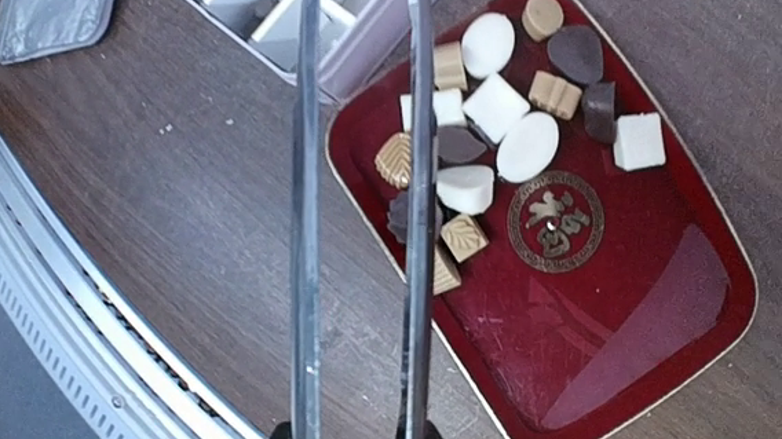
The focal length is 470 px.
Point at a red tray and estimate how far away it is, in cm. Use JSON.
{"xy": [572, 341], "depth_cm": 23.2}
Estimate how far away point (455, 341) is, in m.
0.239
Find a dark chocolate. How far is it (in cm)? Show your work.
Location: (459, 146)
Edge pixels: (461, 127), (461, 163)
Apparent size = 163 - 127 = 36 px
Actual size: about 1.9 cm
Depth = focal length * actual size / apparent size = 470 * 1.9 / 36 = 24.8 cm
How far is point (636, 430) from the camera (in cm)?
21.8
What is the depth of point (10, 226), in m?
0.362
